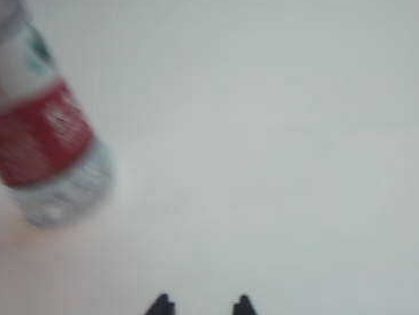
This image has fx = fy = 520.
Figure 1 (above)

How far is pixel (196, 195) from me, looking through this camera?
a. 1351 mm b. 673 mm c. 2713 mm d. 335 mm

d.

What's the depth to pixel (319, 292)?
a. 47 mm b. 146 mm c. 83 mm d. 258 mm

d.

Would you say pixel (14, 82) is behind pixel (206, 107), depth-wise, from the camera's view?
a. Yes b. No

b.

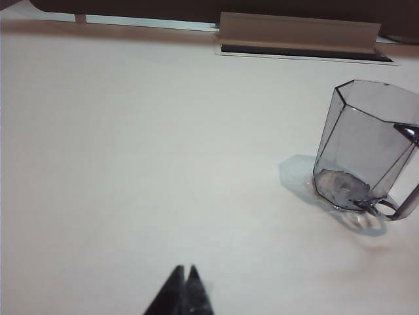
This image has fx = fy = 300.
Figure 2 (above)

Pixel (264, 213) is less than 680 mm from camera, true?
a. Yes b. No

a.

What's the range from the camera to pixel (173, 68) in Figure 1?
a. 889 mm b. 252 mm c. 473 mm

c.

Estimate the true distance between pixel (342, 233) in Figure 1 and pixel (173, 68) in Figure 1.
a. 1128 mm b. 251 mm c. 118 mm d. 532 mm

b.

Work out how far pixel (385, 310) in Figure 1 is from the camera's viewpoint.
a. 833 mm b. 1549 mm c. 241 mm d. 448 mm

c.

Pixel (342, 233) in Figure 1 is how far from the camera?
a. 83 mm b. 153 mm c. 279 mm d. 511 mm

c.

